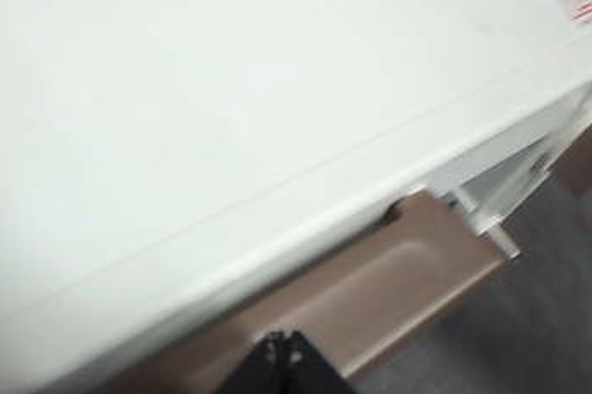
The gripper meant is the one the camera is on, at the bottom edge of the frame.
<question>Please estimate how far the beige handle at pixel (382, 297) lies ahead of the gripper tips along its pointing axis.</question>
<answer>Roughly 4.3 cm</answer>
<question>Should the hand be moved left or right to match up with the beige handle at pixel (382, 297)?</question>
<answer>Right</answer>
